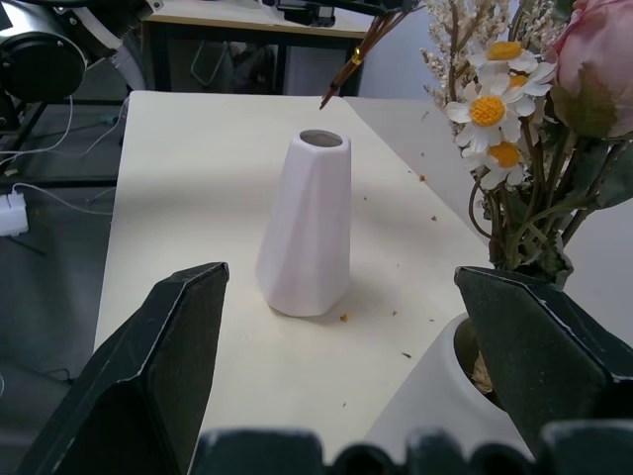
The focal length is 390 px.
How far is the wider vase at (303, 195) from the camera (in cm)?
30.8
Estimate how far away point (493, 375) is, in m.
0.09
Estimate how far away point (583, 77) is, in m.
0.10
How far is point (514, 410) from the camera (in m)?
0.08
